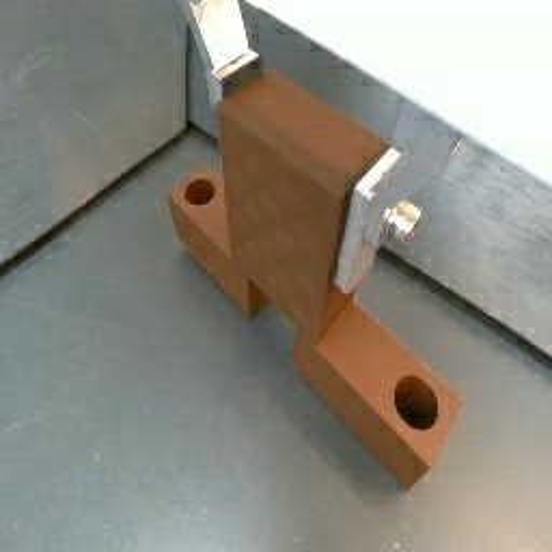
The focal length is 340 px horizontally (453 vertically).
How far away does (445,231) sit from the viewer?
0.211 m

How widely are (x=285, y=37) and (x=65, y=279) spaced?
20.7cm

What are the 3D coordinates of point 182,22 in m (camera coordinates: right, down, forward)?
(-0.079, -0.173, 0.301)

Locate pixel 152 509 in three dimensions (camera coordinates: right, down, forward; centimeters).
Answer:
(-5.4, 8.0, 15.4)

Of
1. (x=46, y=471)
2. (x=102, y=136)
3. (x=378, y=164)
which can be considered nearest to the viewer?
(x=378, y=164)

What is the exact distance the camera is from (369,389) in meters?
0.164

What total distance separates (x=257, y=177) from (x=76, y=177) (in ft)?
0.584

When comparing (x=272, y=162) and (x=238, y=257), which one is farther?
(x=238, y=257)

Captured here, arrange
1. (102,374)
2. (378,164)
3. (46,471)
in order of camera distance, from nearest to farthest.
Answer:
(378,164), (46,471), (102,374)

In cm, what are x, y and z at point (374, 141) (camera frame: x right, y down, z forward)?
(4.0, -4.0, 13.0)

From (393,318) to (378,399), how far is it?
0.193 feet

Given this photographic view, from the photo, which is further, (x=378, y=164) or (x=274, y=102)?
(x=274, y=102)

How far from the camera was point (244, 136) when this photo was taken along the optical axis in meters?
0.138

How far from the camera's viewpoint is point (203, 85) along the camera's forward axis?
30.0 centimetres

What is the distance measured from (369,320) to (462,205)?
8.5 centimetres

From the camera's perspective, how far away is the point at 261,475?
0.531 feet

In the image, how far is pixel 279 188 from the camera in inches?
5.39

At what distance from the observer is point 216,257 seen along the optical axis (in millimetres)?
216

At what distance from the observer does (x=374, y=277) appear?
0.741 feet

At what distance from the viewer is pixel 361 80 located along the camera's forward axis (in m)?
0.234

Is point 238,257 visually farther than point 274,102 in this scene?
Yes

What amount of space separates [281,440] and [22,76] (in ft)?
0.821

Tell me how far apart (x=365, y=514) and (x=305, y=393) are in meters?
0.052
